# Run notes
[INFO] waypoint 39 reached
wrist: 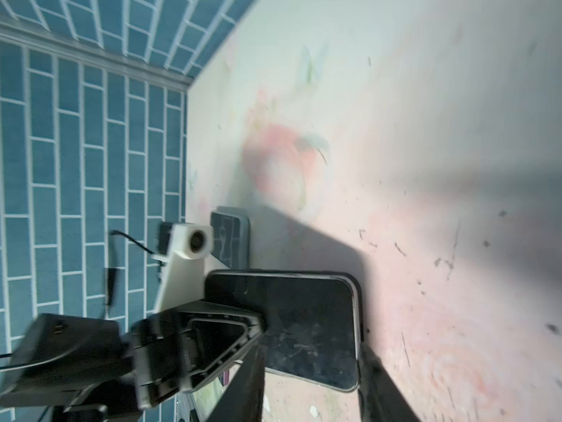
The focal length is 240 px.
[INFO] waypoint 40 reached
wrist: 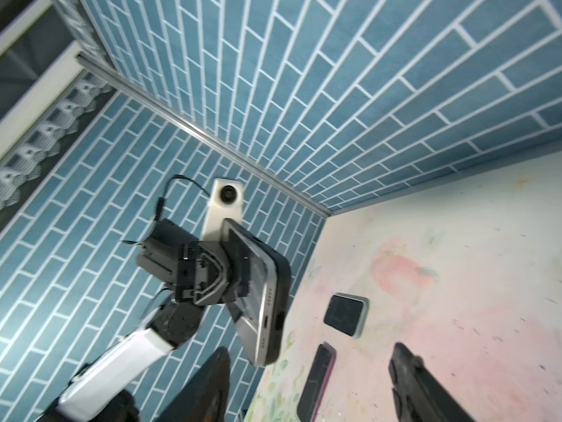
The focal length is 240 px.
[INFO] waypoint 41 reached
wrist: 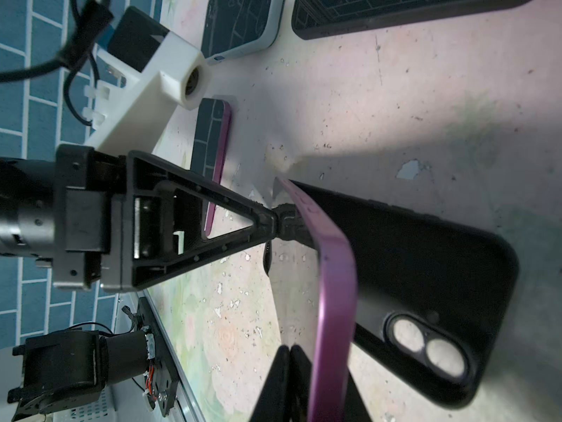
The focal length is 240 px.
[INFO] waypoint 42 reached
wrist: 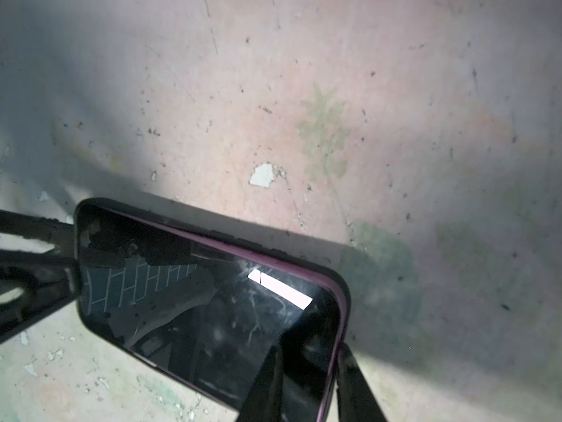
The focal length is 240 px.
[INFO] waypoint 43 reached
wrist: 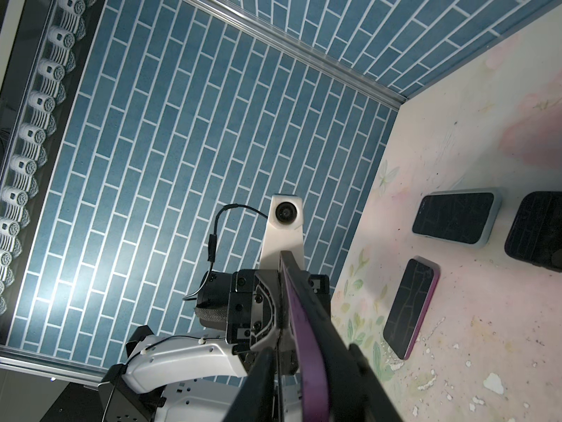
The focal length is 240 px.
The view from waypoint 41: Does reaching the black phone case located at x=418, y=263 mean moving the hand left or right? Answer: right
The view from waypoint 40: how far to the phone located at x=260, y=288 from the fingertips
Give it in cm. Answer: 7.5 cm
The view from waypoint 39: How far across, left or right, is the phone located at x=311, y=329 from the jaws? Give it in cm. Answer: 0.5 cm right
